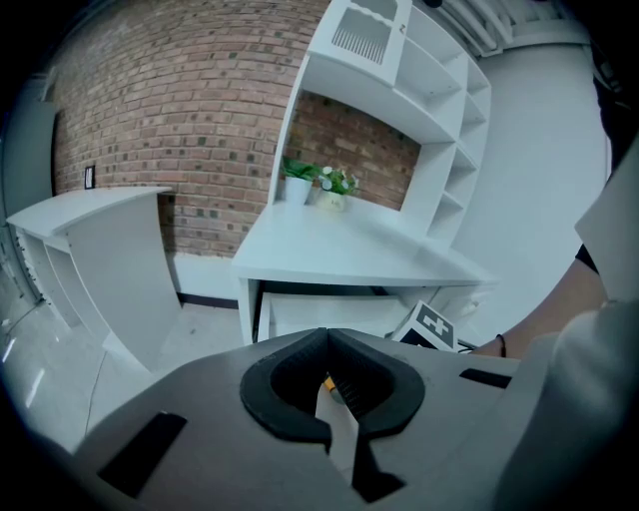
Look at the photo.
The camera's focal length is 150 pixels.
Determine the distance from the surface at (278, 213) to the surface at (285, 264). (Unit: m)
0.253 m

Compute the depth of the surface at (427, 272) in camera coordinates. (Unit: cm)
26.4 cm

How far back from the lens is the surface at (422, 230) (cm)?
66.2 cm

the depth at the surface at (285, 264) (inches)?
6.8 in

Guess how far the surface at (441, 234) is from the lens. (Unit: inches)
31.2 in

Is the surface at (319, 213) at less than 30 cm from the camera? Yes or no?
No

